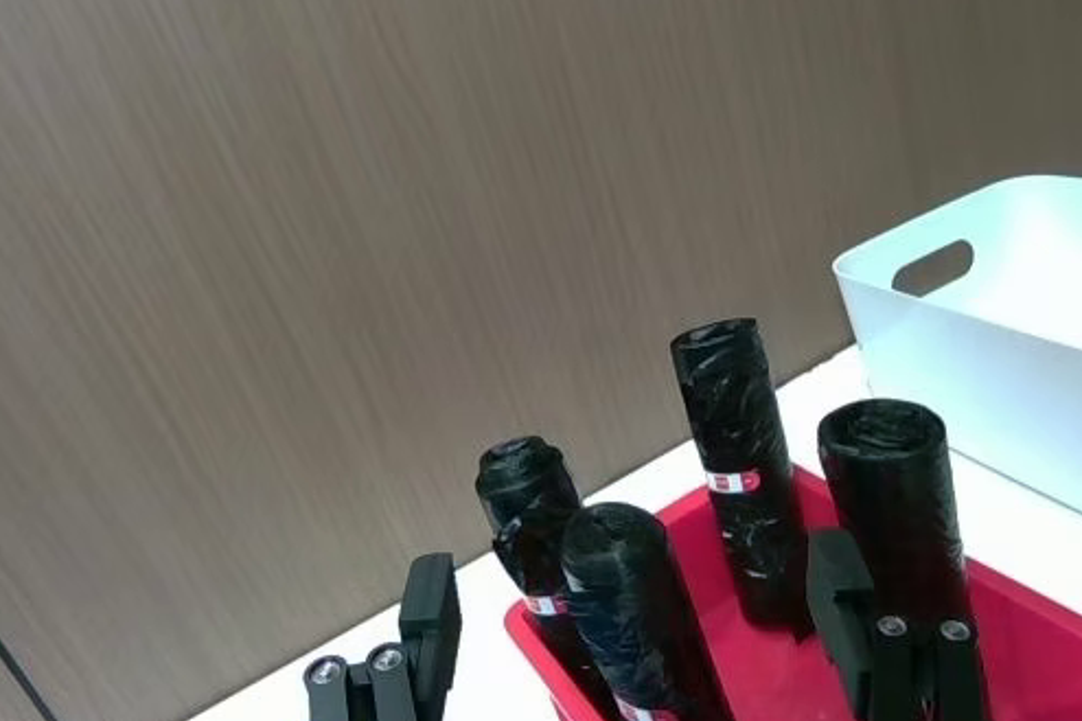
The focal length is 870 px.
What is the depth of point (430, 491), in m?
0.58
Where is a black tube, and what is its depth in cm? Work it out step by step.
Position in the image: (721, 364)
Edge pixels: (709, 490), (792, 469)
Apparent span = sqrt((792 - 709)^2 + (490 - 469)^2) = 86 px
Real span: about 4.4 cm
Distance from the camera = focal length * real span / apparent span = 870 * 4.4 / 86 = 44.5 cm
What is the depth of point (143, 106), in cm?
46.5
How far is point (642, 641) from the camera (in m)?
0.30
